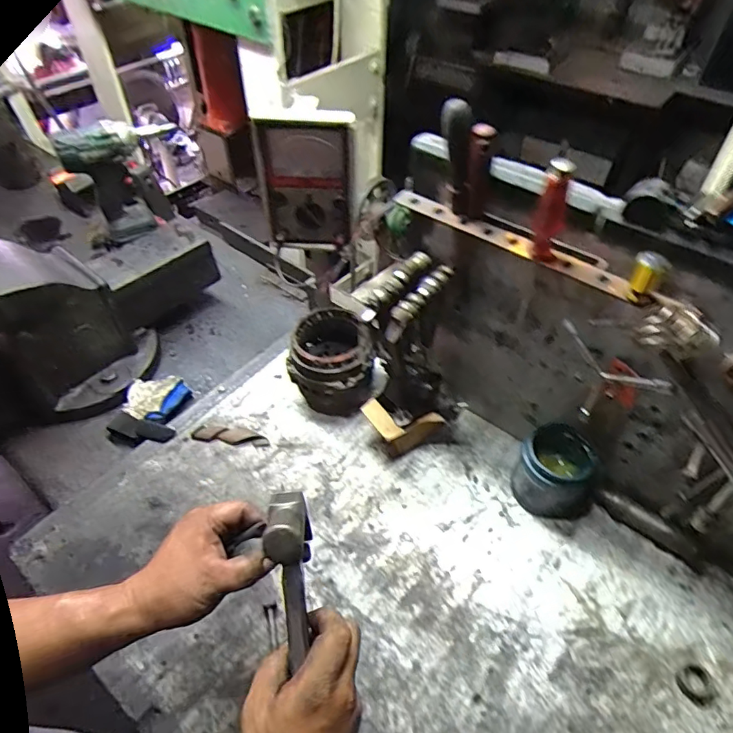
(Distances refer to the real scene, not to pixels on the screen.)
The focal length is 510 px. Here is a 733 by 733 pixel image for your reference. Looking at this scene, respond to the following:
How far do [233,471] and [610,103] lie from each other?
102.38 inches

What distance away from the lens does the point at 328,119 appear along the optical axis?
59.8cm

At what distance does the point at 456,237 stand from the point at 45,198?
1.066m

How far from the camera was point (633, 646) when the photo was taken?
0.591 meters

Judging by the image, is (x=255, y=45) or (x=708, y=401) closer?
(x=708, y=401)

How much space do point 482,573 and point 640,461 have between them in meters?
0.244

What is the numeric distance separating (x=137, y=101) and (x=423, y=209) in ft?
7.498

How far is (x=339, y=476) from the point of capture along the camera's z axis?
741mm

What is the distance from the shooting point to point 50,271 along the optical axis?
75.3 centimetres

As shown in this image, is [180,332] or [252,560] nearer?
[252,560]

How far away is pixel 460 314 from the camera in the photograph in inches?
27.49

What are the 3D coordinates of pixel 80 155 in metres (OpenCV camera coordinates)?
(-0.453, -0.335, 0.811)

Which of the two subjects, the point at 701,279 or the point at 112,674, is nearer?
the point at 701,279

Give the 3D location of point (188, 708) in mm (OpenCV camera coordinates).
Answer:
(-192, 368, 550)

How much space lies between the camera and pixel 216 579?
43.5 centimetres

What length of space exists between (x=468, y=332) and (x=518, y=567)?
313 mm

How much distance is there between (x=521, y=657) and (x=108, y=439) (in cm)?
65.5

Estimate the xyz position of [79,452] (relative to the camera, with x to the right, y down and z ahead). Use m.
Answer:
(-0.442, 0.133, 0.788)

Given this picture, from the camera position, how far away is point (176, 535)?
457mm

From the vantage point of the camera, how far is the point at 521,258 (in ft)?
1.731

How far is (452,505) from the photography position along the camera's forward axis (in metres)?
0.710

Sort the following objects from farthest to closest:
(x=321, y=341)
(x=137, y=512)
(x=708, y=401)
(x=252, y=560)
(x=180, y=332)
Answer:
(x=180, y=332) > (x=321, y=341) > (x=137, y=512) > (x=708, y=401) > (x=252, y=560)

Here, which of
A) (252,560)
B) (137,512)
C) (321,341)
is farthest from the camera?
(321,341)
